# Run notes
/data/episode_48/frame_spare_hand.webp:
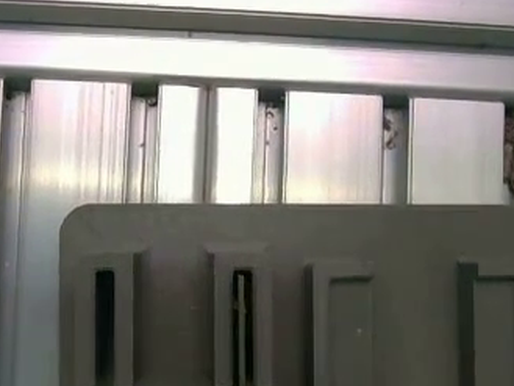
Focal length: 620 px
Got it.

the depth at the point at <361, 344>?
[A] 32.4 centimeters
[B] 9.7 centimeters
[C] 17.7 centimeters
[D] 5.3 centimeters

C

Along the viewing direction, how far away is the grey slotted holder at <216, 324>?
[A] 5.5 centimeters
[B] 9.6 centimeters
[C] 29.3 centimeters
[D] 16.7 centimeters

D

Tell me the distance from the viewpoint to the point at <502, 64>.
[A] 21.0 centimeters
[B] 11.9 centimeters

A

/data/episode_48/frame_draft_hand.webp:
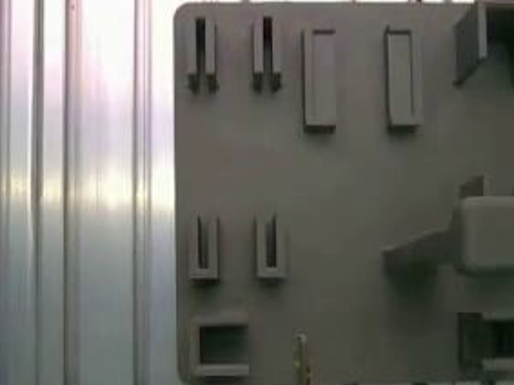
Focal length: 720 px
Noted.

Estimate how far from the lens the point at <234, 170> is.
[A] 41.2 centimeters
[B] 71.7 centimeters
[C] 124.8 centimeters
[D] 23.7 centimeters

A

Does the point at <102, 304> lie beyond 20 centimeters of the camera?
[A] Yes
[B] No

A

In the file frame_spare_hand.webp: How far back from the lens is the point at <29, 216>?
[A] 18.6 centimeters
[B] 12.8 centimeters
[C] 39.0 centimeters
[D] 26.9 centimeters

A

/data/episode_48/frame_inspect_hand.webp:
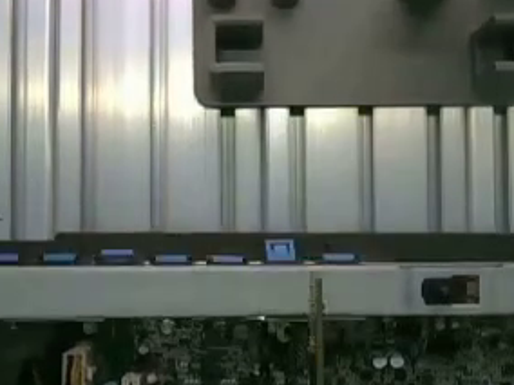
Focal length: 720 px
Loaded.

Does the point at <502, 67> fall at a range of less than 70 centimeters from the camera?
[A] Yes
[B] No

A

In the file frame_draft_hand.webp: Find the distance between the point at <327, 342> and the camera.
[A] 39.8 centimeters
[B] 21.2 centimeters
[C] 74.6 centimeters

A

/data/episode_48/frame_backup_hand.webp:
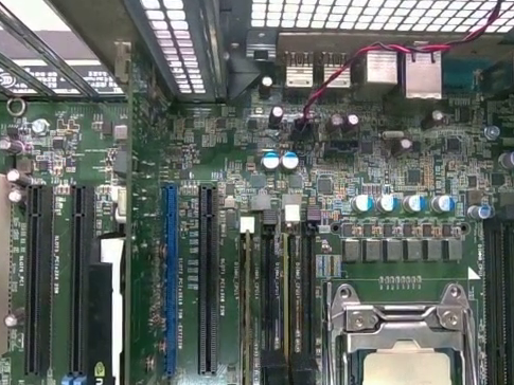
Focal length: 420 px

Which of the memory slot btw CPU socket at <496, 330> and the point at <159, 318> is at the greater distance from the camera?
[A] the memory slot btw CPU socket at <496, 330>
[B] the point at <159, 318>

A

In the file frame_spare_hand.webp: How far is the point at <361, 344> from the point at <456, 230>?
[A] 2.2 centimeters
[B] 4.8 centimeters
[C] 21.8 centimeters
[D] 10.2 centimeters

B

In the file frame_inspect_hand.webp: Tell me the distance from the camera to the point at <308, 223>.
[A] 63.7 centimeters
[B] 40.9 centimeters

B

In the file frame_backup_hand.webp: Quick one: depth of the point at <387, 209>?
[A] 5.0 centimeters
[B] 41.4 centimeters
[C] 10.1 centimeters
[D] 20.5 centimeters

D

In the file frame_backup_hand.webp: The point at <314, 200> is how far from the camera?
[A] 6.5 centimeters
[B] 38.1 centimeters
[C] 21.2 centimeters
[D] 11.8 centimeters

C

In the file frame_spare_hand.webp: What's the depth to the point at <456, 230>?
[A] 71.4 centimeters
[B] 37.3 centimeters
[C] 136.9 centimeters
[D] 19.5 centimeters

D

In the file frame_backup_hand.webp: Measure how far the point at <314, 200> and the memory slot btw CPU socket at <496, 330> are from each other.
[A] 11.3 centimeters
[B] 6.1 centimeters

A

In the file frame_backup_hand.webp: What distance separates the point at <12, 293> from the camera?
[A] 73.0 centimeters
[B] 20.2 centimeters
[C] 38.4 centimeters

B

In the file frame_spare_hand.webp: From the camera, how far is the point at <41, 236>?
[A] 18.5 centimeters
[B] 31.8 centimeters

A

